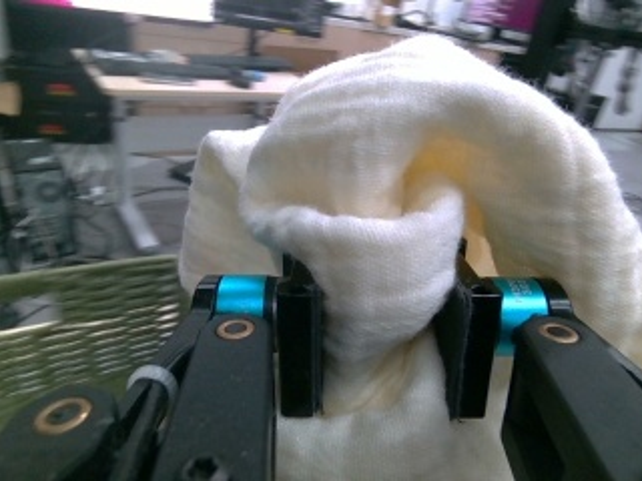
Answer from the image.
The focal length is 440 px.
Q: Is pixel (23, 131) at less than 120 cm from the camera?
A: no
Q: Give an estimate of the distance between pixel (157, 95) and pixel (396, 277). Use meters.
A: Roughly 1.407 m in a straight line.
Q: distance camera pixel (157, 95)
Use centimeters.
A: It's about 131.7 cm away.
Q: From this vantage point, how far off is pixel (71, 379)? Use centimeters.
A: It's roughly 35.0 cm from the lens.
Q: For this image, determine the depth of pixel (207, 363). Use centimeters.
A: Close to 6.4 cm.
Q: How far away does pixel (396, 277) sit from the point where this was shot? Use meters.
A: The camera is 0.082 m from pixel (396, 277).
